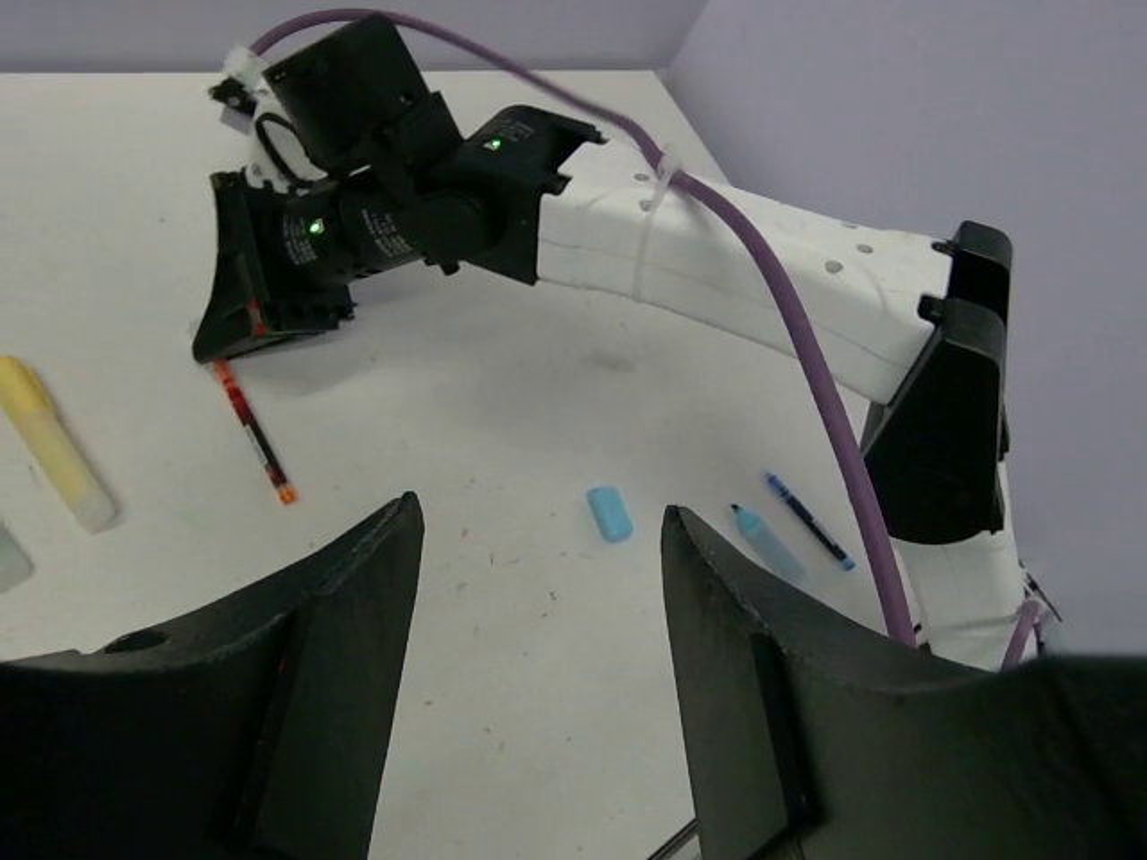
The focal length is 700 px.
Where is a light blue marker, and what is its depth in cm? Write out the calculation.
Position in the image: (775, 554)
Edge pixels: (732, 505), (795, 579)
Apparent size = √((795 − 732)² + (579 − 505)²) = 97 px
Actual size ≈ 8.2 cm
Depth = focal length × actual size ÷ apparent size = 700 × 8.2 ÷ 97 = 59.2 cm
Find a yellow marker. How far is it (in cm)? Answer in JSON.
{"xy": [61, 461], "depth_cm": 40.7}
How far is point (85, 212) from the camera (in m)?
0.488
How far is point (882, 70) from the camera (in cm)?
70.2
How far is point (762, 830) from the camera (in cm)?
7.7
